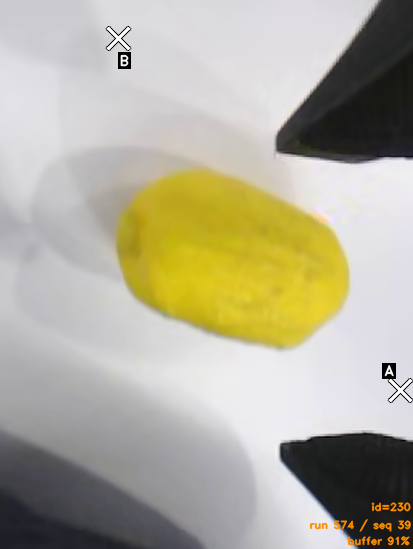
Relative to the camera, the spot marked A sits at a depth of thirty-one centimetres.
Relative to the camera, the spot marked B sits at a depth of nineteen centimetres.
